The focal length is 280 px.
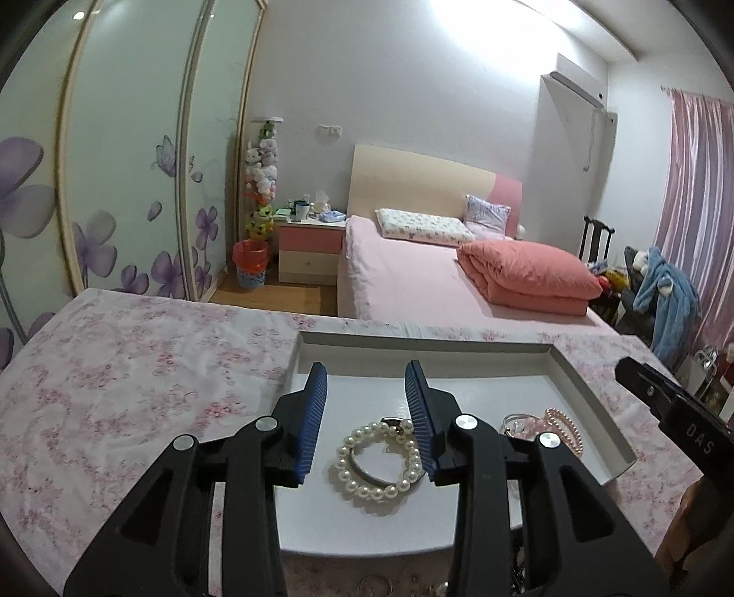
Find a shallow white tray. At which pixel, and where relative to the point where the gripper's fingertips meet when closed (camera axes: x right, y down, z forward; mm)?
(592,400), offset (257, 81, 99)

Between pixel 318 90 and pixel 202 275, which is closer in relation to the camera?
pixel 202 275

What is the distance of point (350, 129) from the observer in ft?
5.99

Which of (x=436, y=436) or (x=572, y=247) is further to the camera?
(x=572, y=247)

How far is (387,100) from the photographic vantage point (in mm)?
1739

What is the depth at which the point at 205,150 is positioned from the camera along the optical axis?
49.92 inches

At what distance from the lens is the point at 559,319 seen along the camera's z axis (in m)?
1.14

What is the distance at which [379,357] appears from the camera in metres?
0.29

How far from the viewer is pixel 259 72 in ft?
4.94

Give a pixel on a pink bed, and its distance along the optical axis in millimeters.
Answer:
(436,280), 1295 millimeters

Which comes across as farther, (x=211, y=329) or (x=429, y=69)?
(x=429, y=69)

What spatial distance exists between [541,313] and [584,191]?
6.916 ft

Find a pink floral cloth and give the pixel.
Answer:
(115, 377)

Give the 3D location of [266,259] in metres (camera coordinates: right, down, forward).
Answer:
(-0.681, -0.264, 1.846)

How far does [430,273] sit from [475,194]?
1139 millimetres

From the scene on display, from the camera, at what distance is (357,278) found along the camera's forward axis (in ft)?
4.07

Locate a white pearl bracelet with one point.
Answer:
(381,464)

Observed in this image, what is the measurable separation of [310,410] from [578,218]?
10.731 feet

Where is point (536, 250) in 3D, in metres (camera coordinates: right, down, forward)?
(0.849, -0.241, 1.222)

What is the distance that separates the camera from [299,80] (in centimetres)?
159.0

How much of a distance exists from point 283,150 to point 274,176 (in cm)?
24.3

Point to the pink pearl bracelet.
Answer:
[567,425]
